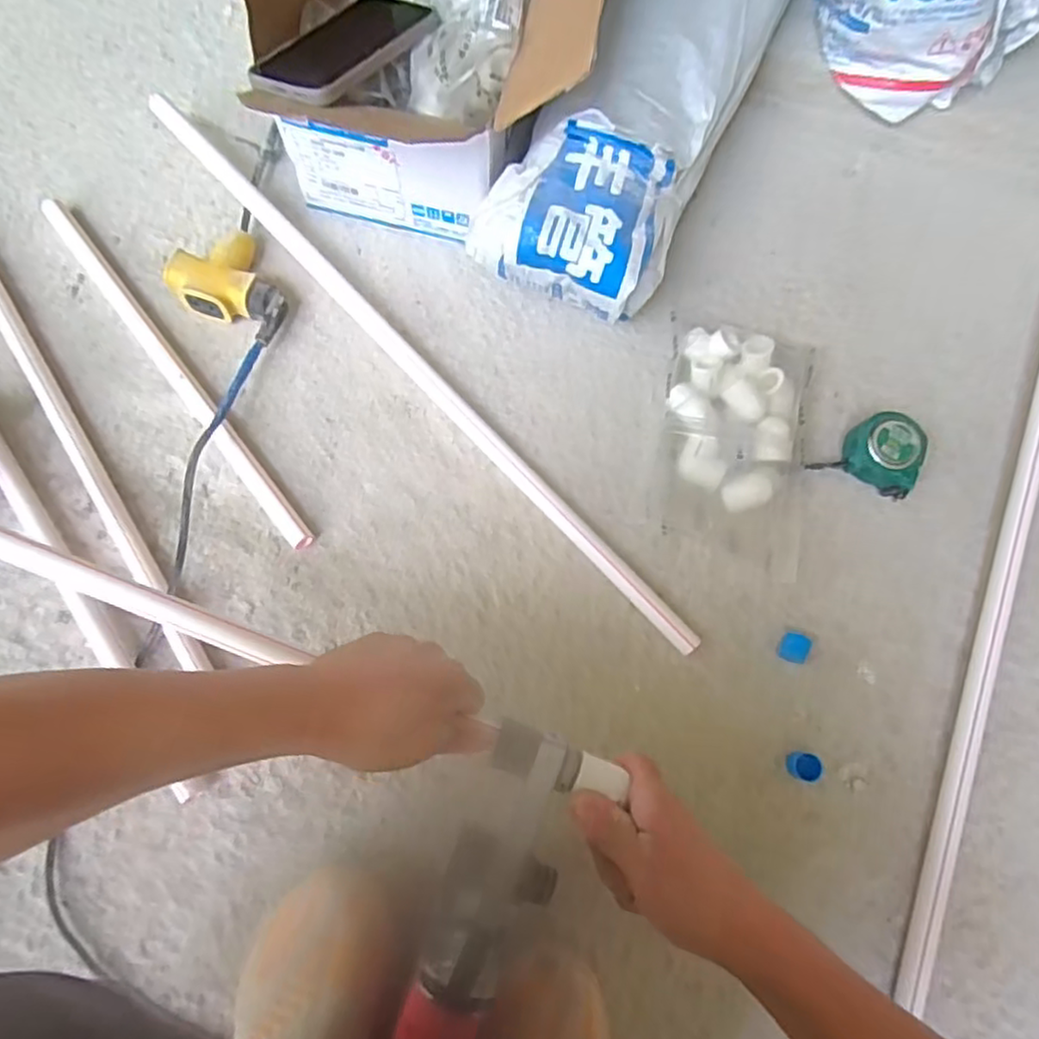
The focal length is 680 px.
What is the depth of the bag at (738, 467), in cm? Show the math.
Edge pixels: (744, 329), (726, 553)
True size ~ 20.7 cm
Size in the image = sqrt((744 - 726)**2 + (553 - 329)**2) = 225 px
Distance from the camera = focal length * true size / size in the image = 680 * 20.7 / 225 = 62.6 cm
